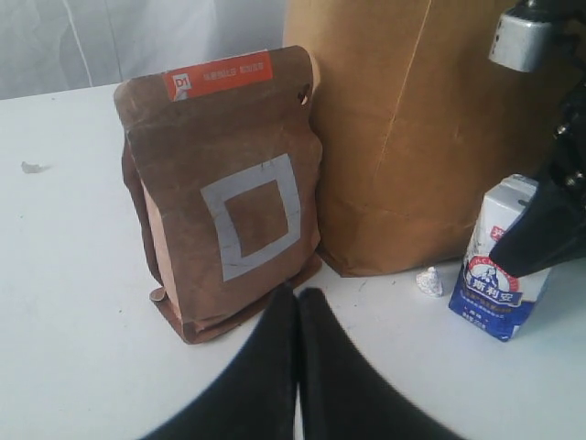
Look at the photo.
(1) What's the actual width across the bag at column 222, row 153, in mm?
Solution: 116 mm
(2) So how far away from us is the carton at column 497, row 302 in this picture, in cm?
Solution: Around 28.5 cm.
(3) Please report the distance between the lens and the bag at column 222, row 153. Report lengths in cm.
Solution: Its depth is about 24.8 cm.
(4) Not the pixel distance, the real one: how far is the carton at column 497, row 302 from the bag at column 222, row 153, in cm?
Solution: About 19.3 cm apart.
